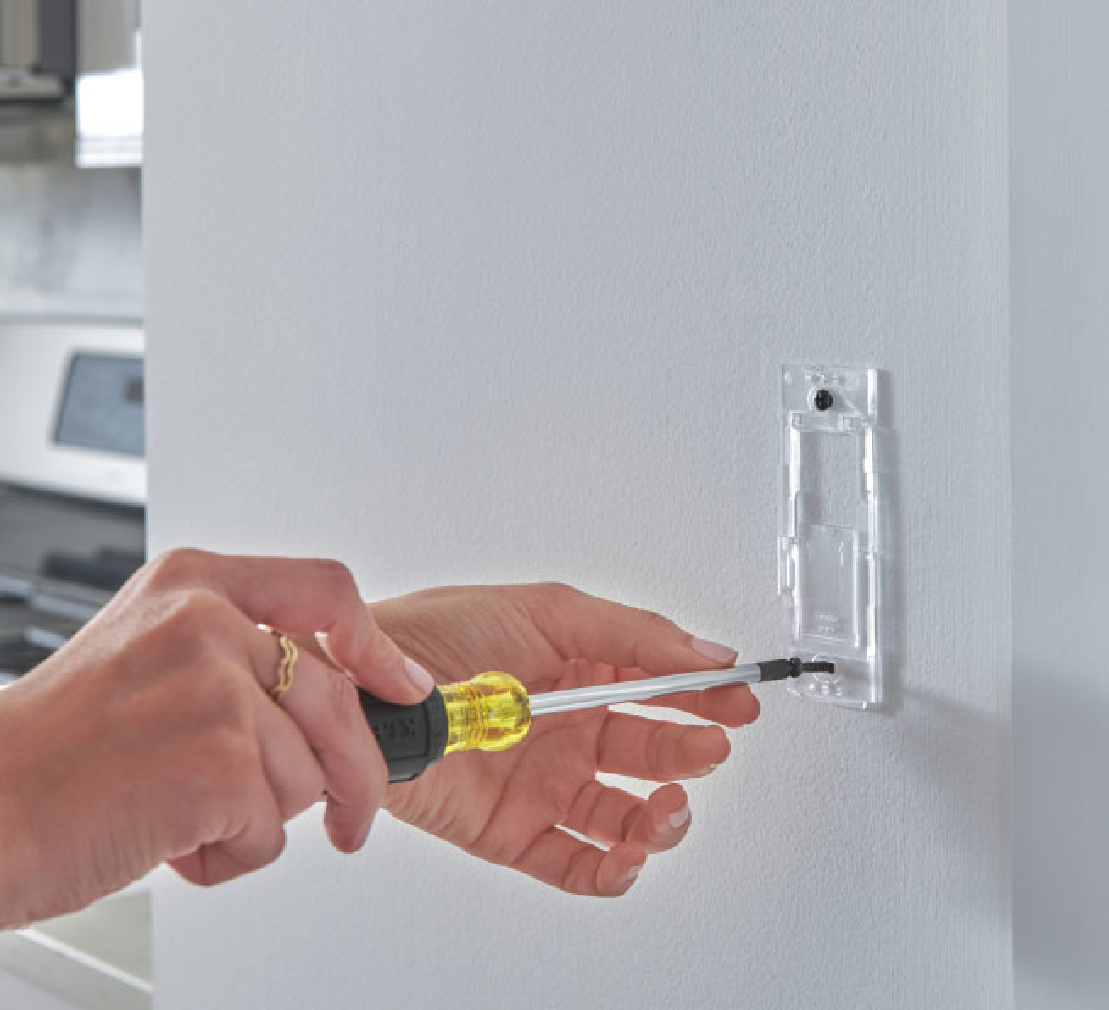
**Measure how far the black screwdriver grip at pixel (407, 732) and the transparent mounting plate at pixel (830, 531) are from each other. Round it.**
~17 centimeters

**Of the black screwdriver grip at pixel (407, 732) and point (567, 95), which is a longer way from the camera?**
point (567, 95)

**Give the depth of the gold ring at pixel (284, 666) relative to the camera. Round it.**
~74 centimeters

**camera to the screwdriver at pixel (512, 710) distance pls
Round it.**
~77 centimeters

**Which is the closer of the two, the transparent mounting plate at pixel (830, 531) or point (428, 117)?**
the transparent mounting plate at pixel (830, 531)

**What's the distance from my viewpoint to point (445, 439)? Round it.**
~100 centimeters

